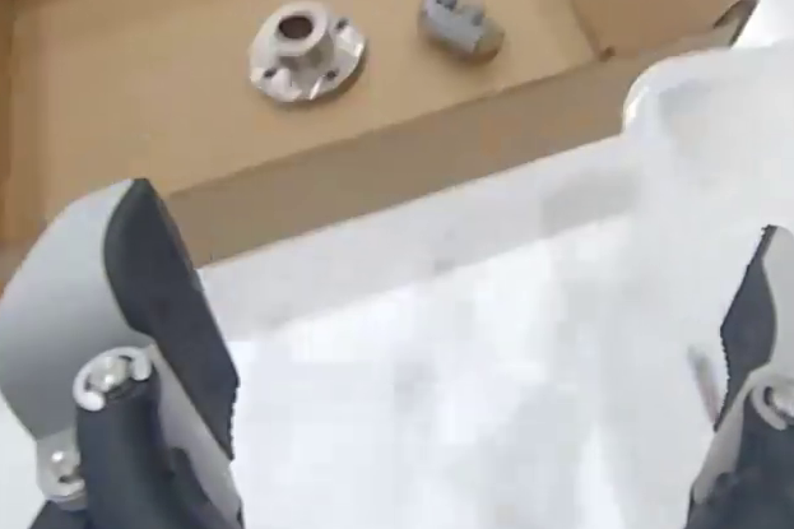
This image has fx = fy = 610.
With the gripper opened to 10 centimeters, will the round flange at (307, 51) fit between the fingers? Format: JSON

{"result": true}

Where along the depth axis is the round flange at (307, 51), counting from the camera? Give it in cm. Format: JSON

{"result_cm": 27.2}

